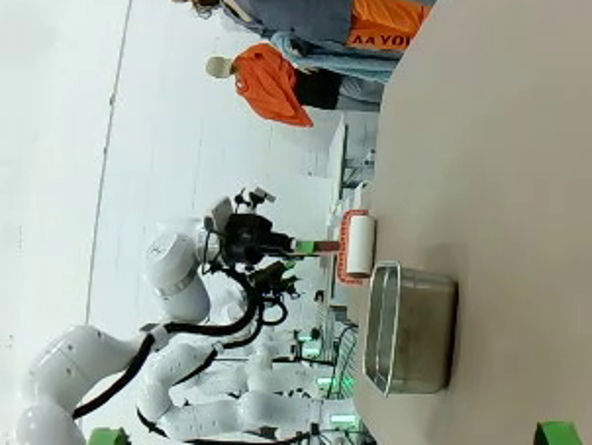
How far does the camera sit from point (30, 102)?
15.166ft

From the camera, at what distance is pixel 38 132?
183.77 inches

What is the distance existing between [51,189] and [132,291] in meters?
0.907

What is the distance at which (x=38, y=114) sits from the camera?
4645mm

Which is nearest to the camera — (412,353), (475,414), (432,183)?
(475,414)

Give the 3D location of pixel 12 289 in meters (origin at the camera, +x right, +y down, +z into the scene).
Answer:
(-1.924, 0.434, 4.560)

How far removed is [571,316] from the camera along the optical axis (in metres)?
0.380

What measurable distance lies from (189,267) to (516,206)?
34.04 inches

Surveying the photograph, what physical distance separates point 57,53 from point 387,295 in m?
4.508

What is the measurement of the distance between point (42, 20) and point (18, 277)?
1.773 metres

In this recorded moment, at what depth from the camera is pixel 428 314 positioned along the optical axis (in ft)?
2.013

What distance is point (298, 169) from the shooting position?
5.107m

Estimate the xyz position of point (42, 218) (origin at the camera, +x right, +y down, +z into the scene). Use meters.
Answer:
(-1.744, -0.037, 4.689)

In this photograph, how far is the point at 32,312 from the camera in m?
4.649

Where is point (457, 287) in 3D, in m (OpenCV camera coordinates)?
(0.147, 0.059, 0.636)

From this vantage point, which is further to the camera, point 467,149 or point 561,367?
point 467,149

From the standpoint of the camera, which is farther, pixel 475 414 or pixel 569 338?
pixel 475 414

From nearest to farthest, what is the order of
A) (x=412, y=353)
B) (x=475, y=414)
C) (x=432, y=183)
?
(x=475, y=414), (x=412, y=353), (x=432, y=183)

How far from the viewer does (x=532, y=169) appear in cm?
47.6

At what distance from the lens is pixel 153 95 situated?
4888 millimetres

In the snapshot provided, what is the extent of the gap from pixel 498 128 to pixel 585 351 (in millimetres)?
252

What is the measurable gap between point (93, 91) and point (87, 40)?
369 millimetres

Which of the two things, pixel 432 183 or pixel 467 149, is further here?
pixel 432 183
